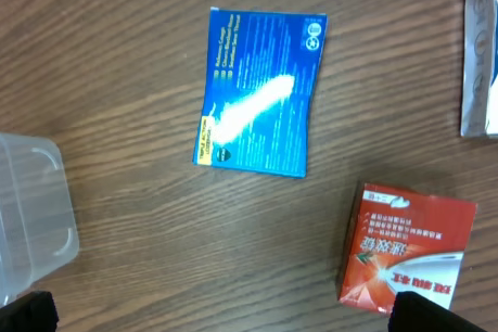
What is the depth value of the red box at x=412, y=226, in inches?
The depth is 9.1 inches.
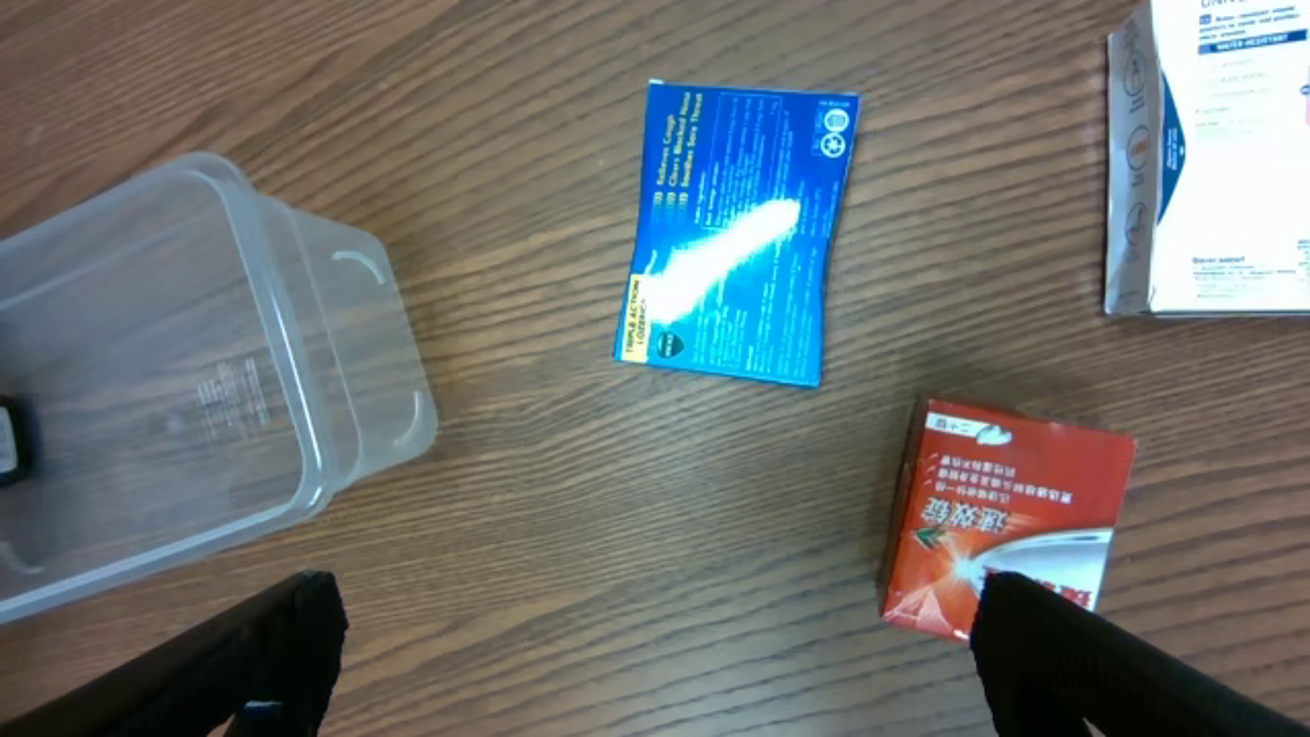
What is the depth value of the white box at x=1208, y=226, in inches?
The depth is 8.5 inches.
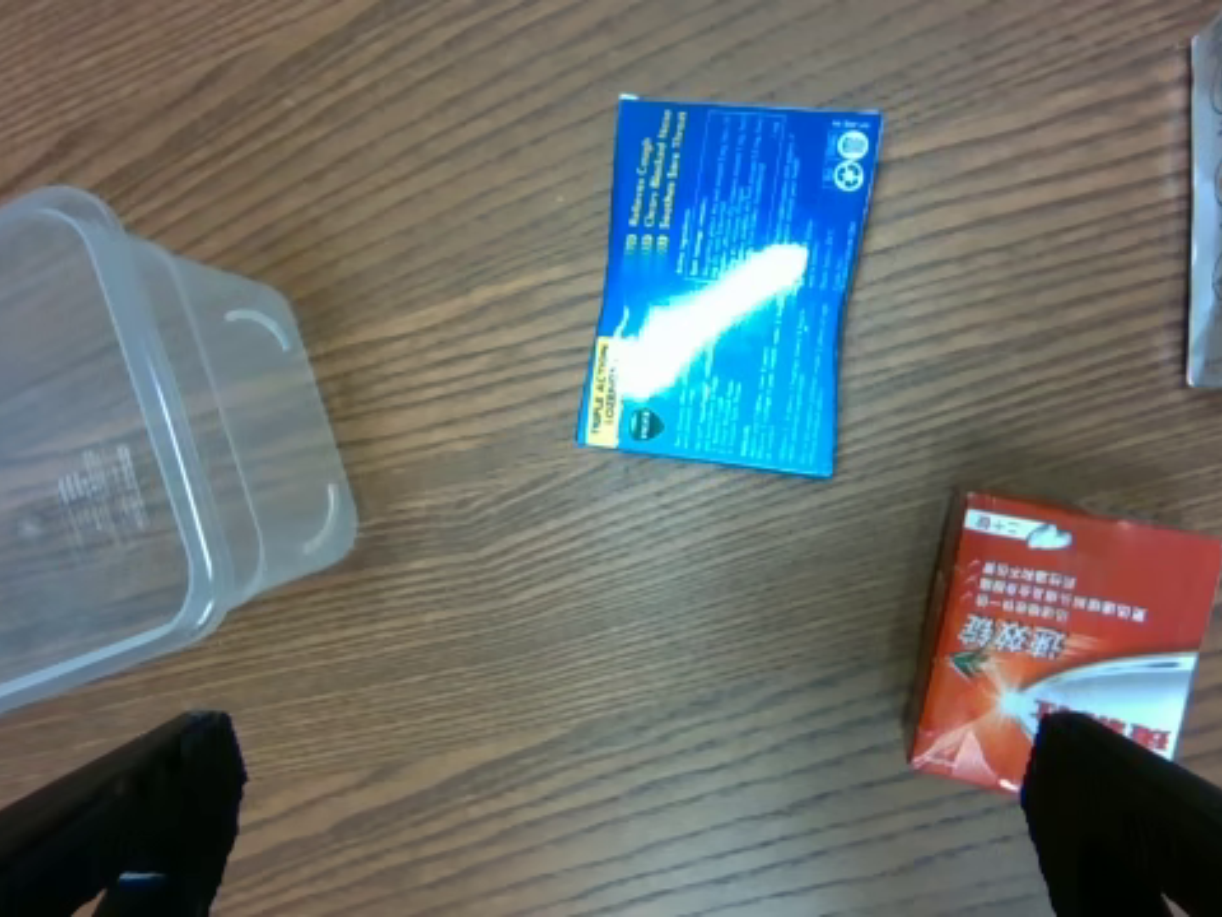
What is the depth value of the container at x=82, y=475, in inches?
The depth is 13.6 inches.
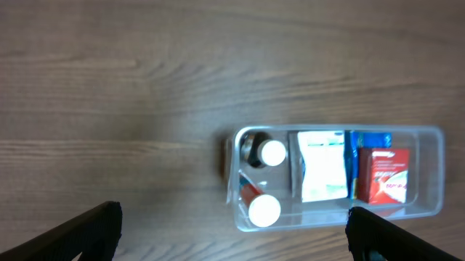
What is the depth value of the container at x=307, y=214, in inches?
The depth is 13.1 inches.
